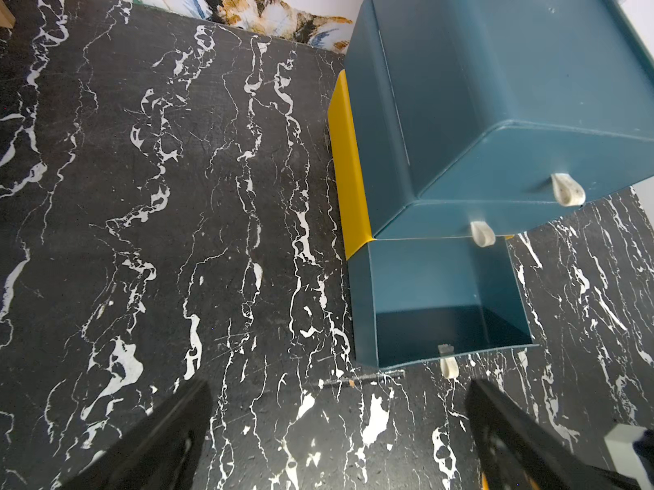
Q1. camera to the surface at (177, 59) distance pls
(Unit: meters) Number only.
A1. 0.354

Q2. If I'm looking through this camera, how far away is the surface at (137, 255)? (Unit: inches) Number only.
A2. 10.7

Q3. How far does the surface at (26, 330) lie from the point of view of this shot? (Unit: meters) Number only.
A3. 0.237

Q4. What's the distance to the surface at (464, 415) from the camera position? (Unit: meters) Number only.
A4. 0.303

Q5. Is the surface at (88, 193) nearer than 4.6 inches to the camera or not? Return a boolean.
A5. False

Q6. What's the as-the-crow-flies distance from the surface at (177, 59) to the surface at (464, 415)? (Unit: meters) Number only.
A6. 0.530

